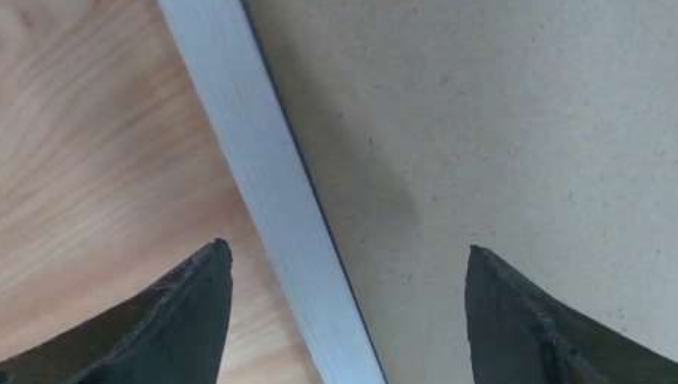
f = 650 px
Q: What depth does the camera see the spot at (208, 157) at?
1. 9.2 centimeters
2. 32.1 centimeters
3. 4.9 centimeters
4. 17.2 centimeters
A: 4
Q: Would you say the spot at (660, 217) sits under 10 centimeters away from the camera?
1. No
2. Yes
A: 1
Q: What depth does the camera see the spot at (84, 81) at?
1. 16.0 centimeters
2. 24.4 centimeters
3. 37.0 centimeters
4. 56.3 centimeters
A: 1
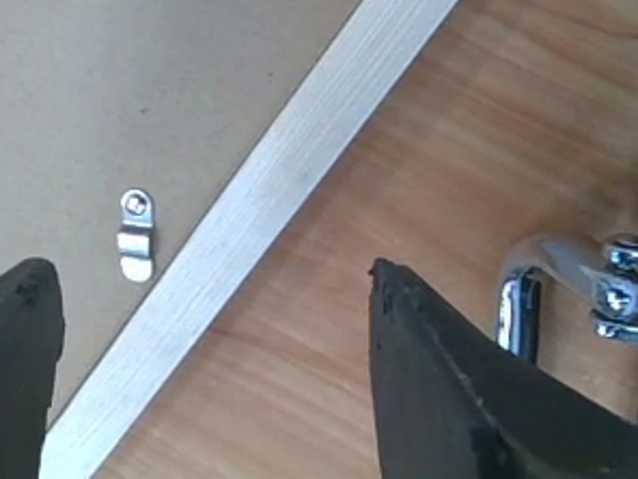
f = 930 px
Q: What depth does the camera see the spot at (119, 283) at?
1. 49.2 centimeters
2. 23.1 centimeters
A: 2
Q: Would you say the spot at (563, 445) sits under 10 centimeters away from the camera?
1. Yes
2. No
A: 1
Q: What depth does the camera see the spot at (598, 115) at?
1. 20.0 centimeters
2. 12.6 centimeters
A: 1
